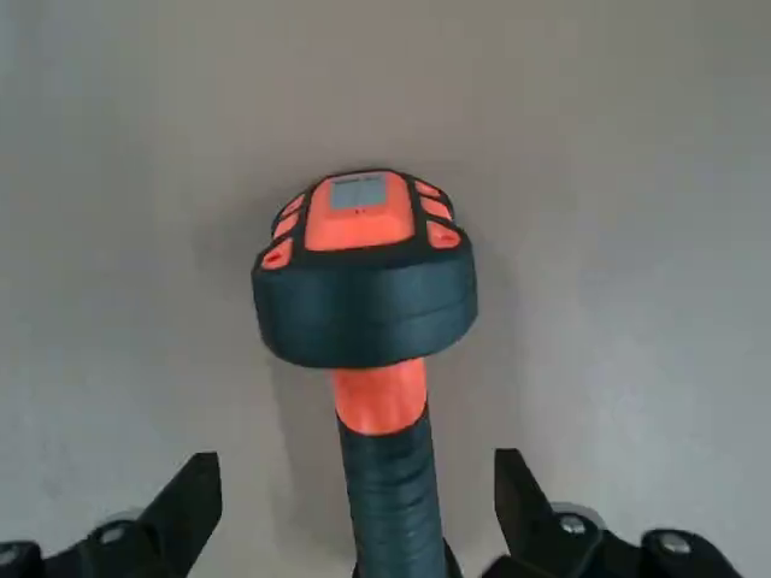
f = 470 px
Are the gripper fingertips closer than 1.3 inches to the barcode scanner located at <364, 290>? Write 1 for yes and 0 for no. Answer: 0
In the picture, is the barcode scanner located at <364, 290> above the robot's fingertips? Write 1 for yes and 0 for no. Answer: 1
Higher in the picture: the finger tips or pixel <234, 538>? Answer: the finger tips
